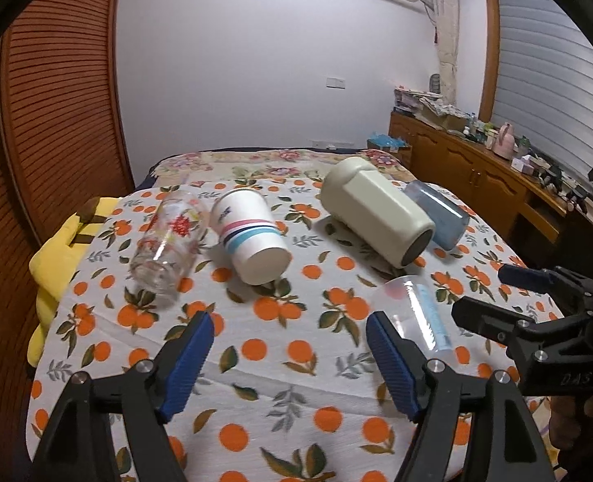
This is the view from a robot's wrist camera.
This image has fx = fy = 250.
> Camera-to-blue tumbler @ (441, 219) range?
0.294 m
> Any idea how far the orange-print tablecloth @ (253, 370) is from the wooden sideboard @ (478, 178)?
1.660 m
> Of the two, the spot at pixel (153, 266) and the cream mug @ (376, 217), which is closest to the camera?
The spot at pixel (153, 266)
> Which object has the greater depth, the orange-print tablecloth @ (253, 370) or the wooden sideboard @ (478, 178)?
The wooden sideboard
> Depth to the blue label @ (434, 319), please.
0.159 m
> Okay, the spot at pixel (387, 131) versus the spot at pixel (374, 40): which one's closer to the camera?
The spot at pixel (374, 40)
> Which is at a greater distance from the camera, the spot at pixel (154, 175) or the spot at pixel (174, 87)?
The spot at pixel (174, 87)
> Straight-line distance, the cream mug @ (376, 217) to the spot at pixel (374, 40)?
2.317 m
